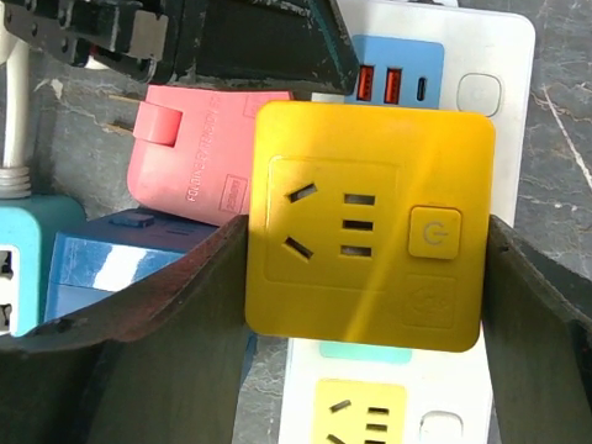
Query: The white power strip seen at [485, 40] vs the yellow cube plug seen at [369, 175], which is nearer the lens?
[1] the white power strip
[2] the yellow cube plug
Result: 2
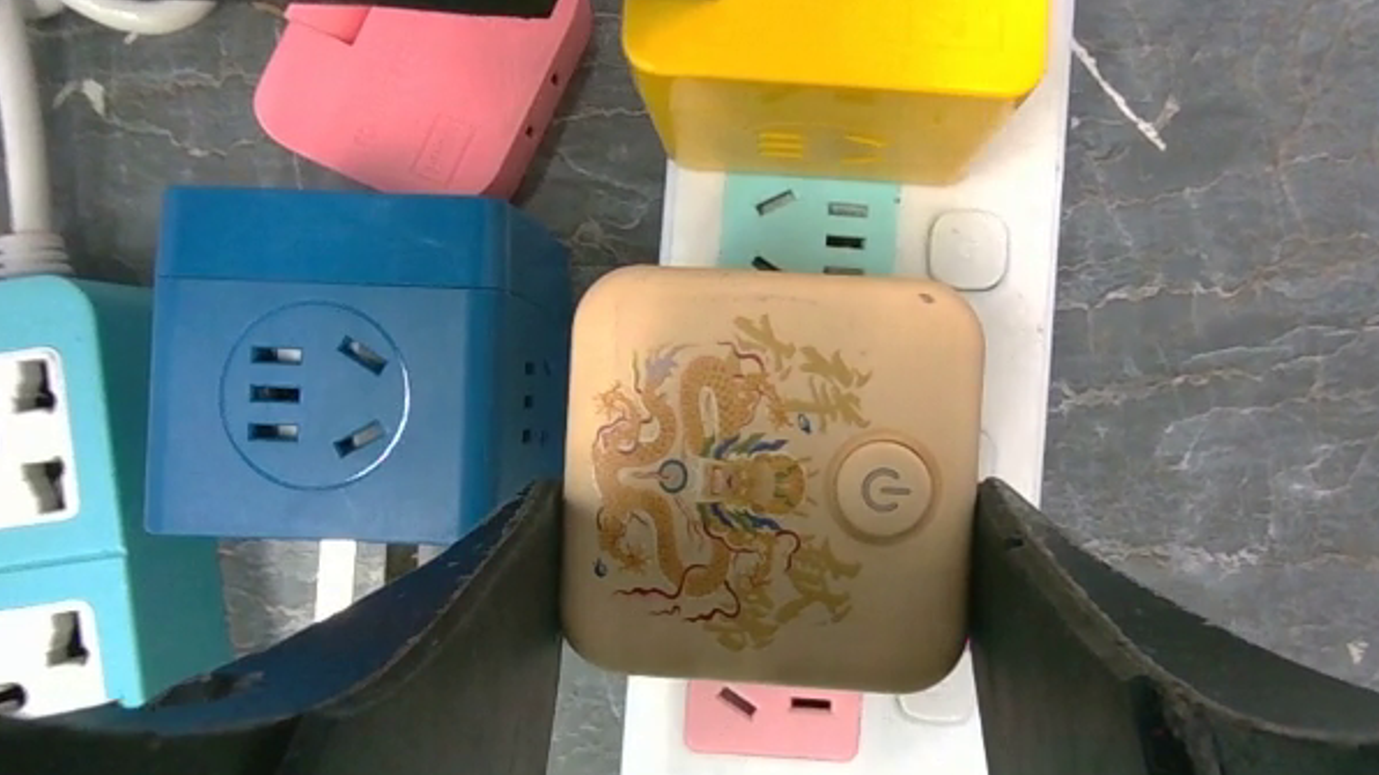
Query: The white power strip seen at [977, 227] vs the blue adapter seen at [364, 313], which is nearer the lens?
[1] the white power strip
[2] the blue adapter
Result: 2
